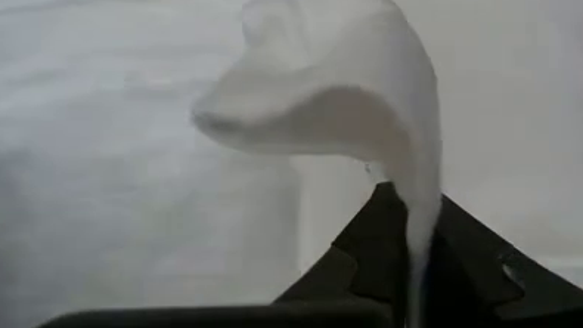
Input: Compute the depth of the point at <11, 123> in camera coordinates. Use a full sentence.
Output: The photo places the point at <11, 123> at a depth of 22.3 centimetres.
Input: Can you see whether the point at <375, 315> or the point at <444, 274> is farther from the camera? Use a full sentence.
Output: Of the two, the point at <375, 315> and the point at <444, 274>, the farther is the point at <444, 274>.
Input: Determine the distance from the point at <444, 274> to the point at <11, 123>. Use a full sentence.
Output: Between the point at <444, 274> and the point at <11, 123>, the distance is 20.9 centimetres.
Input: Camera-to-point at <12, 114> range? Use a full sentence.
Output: The estimated depth of the point at <12, 114> from the camera is 22.2 centimetres.
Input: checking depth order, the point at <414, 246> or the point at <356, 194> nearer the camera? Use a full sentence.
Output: The point at <414, 246> and the point at <356, 194> differ in depth, and the closer of them is the point at <414, 246>.
